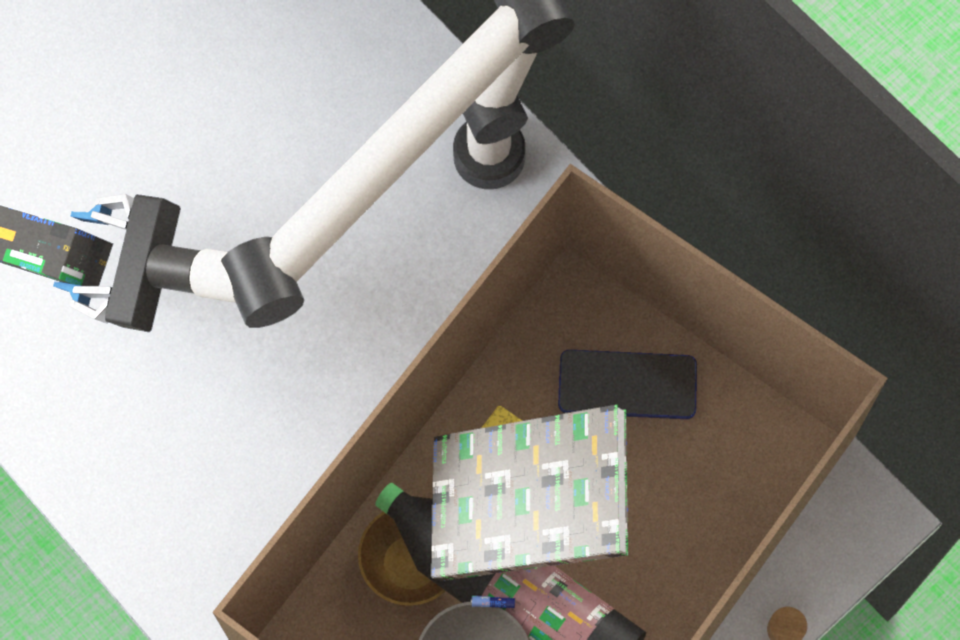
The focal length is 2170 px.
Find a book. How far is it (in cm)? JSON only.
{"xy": [530, 494], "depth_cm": 217.7}
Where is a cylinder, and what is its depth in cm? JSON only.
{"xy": [787, 624], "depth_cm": 232.4}
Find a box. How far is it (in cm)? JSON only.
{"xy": [52, 249], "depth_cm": 224.7}
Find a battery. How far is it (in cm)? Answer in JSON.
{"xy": [493, 602], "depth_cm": 220.7}
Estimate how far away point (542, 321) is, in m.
2.46
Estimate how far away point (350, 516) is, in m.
2.38
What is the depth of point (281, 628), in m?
2.35
